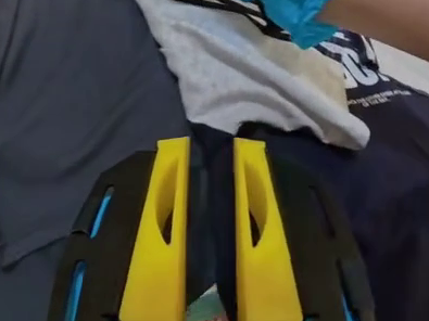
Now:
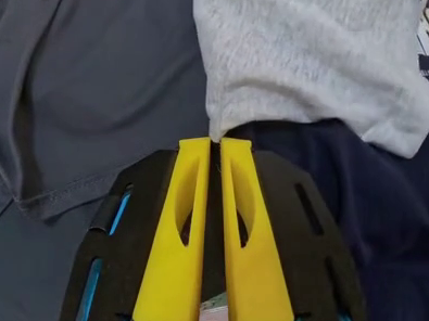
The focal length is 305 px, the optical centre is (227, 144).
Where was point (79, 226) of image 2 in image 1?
[38, 271]
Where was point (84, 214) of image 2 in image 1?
[41, 258]
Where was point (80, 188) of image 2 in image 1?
[37, 233]
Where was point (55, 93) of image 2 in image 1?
[7, 143]
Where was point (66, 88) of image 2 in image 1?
[17, 138]
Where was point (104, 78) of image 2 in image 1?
[53, 128]
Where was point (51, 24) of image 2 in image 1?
out of view
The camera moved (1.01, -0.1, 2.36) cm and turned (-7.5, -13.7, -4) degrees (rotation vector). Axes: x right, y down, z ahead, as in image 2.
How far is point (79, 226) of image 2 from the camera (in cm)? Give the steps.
Same point in image 1: (38, 271)
Lens distortion: too large to triangulate
Depth ≈ 17.3 cm
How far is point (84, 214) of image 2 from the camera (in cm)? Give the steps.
Same point in image 1: (41, 258)
Lens distortion: too large to triangulate
Depth ≈ 17.4 cm
